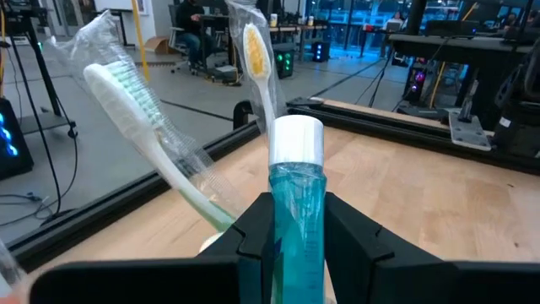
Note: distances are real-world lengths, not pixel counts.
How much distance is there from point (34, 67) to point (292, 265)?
181.84 inches

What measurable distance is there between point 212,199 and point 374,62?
5.628 metres

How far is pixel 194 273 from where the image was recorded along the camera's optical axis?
35mm

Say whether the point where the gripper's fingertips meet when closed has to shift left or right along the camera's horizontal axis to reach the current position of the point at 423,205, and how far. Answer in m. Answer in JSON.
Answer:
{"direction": "right", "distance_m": 0.157}

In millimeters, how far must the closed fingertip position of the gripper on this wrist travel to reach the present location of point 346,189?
227

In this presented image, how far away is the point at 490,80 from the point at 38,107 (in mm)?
3380

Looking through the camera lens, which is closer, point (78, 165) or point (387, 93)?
point (78, 165)

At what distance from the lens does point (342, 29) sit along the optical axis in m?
5.007

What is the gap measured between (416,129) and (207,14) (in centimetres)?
406.8

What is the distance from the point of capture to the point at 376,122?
0.504 metres

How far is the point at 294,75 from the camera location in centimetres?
471.0

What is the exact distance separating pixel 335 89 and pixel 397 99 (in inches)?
33.86

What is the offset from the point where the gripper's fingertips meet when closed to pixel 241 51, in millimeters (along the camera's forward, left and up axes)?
(41, 27, 76)

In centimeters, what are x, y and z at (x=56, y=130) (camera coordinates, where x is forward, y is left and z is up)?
(236.3, 188.7, 21.2)

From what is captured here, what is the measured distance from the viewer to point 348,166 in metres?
0.371

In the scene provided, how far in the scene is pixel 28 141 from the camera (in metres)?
2.145

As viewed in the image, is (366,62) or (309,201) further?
(366,62)

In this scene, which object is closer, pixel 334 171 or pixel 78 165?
pixel 334 171

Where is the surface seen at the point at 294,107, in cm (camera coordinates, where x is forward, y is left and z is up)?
(53.2, -4.2, 9.1)

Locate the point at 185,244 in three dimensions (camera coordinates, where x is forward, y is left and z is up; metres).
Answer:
(0.234, 0.075, -0.077)

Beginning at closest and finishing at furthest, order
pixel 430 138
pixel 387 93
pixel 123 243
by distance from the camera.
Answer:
1. pixel 123 243
2. pixel 430 138
3. pixel 387 93

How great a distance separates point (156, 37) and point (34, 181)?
4.237m

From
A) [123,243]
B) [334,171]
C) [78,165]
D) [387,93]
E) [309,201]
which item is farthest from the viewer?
[387,93]

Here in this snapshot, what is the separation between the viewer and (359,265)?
7.1 cm

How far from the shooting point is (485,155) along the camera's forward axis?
1.308 feet

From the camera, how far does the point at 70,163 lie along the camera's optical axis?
6.227ft

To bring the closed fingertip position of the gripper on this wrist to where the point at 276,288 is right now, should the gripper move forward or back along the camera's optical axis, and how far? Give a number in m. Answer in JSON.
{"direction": "back", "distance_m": 0.021}
